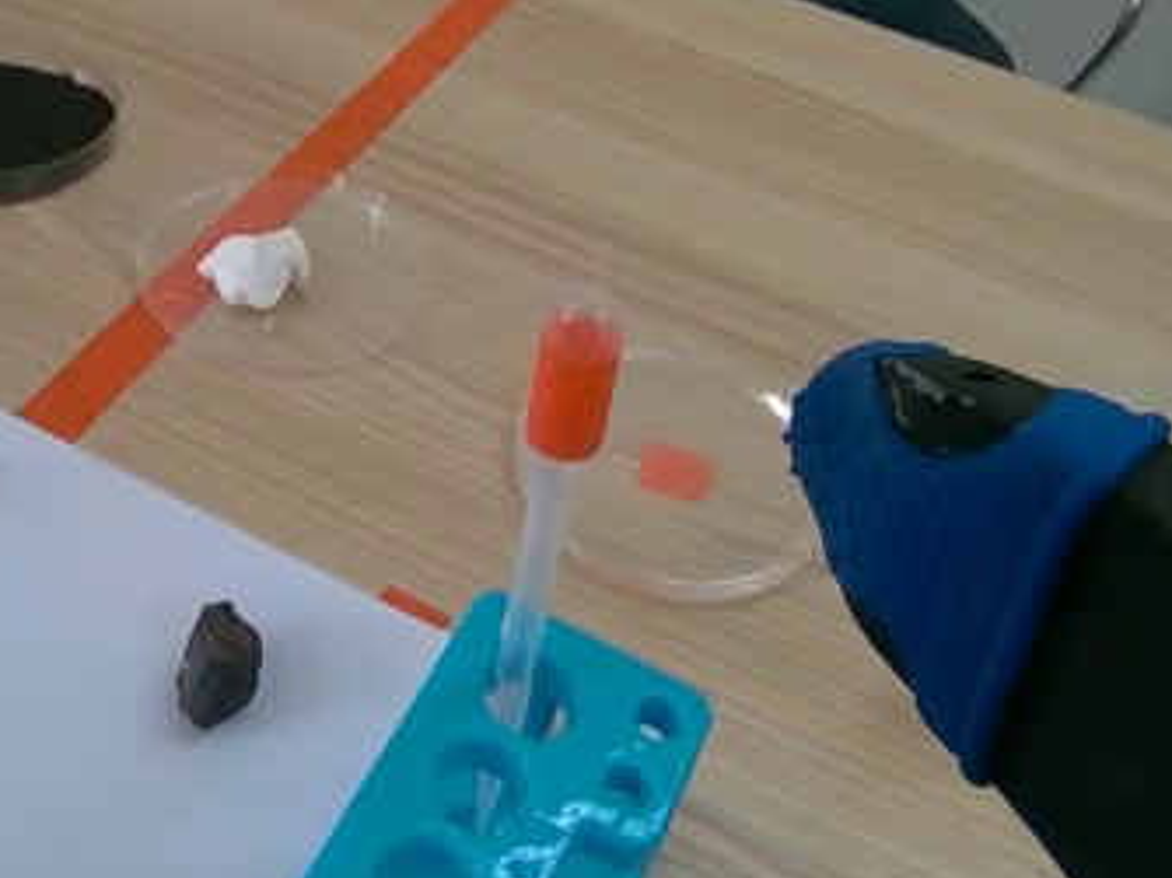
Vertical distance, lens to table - 296 mm.
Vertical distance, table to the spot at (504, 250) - 0 mm.
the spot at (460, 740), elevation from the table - 72 mm.
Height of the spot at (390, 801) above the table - 72 mm.
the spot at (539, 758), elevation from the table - 73 mm.
